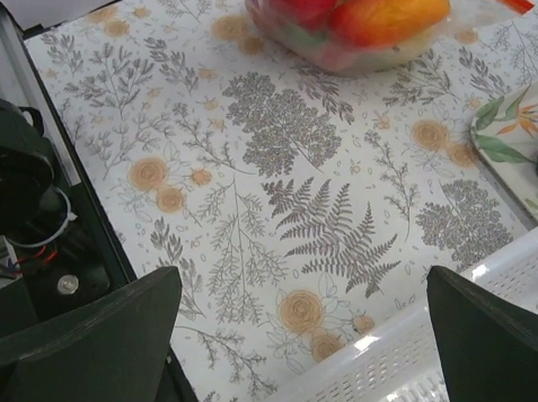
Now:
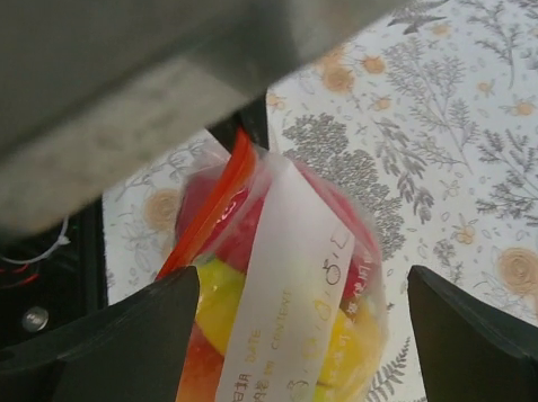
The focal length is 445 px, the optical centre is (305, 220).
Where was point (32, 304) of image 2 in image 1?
[61, 274]
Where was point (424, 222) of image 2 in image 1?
[351, 123]
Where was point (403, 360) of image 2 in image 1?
[370, 218]
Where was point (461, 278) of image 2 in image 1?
[391, 151]
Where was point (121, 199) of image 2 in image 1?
[107, 177]
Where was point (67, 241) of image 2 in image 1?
[74, 216]
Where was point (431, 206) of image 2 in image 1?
[352, 111]
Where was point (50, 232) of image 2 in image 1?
[57, 212]
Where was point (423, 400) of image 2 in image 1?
[394, 238]
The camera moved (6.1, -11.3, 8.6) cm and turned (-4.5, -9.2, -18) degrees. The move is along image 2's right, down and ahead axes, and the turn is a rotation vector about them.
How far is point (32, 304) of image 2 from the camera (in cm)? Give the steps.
In image 1: (61, 274)
Lens distortion: small
Corrected for the turn = (61, 274) rotated by (4.5, 9.2, 18) degrees = (147, 175)
Shift in y = 175 - 304 = -129 px
Pixels from centre = 175 - 220 = -45 px
Depth = (focal length * move down - pixels from centre * move ahead) / shift = (445 * (-11.3) - (-45) * 8.6) / (-129) = (-5028.5 - (-387)) / (-129) = -4641.5 / (-129) = 36.0 cm
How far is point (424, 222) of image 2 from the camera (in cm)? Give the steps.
In image 1: (351, 123)
Lens distortion: small
Corrected for the turn = (351, 123) rotated by (4.5, 9.2, 18) degrees = (461, 114)
Shift in y = 114 - 222 = -108 px
Pixels from centre = 114 - 220 = -106 px
Depth = (focal length * move down - pixels from centre * move ahead) / shift = (445 * (-11.3) - (-106) * 8.6) / (-108) = (-5028.5 - (-911.6)) / (-108) = -4116.9 / (-108) = 38.1 cm
